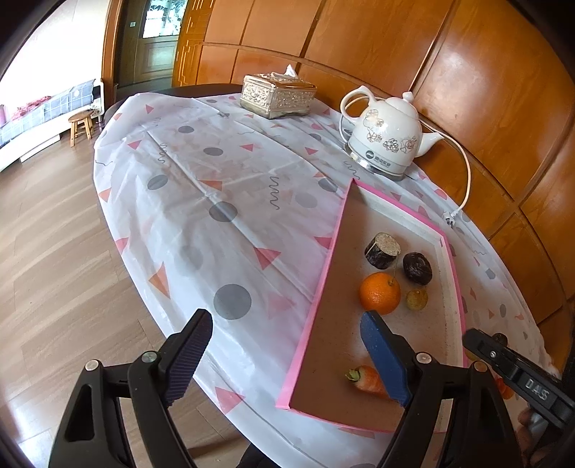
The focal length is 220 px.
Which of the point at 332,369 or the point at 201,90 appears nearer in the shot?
the point at 332,369

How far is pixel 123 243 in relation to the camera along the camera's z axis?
19.6cm

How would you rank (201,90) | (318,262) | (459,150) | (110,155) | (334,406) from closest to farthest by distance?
(334,406) < (318,262) < (110,155) < (459,150) < (201,90)

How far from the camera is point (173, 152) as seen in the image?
0.277 metres

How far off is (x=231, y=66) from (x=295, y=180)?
883 millimetres

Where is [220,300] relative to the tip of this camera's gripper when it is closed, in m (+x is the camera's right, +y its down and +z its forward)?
(-0.053, 0.006, 0.041)

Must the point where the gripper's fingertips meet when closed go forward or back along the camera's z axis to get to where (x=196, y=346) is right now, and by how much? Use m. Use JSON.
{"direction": "back", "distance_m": 0.044}

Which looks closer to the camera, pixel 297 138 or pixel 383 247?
pixel 383 247

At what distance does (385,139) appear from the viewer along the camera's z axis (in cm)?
36.0

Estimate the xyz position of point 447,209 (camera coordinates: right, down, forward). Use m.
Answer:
(0.398, -0.099, 0.428)

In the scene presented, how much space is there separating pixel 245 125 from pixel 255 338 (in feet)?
1.337

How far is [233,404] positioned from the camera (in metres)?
0.144

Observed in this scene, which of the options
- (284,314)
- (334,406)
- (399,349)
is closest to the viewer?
(399,349)

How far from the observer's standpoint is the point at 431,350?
0.186 metres

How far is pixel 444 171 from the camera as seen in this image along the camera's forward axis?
0.424 m

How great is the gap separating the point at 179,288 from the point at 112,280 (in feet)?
2.406

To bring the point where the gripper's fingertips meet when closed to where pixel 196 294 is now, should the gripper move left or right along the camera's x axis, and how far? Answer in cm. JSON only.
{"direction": "left", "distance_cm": 7.6}

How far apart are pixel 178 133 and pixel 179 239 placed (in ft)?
0.809

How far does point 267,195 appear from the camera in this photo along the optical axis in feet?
0.876

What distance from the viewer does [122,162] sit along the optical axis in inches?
9.58

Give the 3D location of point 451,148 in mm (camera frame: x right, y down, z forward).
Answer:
(406, -248, 384)

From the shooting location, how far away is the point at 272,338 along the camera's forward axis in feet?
0.536

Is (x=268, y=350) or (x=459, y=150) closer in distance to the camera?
(x=268, y=350)

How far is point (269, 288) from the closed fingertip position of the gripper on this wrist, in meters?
0.058

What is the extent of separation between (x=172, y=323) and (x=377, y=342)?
167 millimetres

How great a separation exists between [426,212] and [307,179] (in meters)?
0.232

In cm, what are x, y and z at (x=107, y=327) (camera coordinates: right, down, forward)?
(-61.3, 26.5, 54.3)
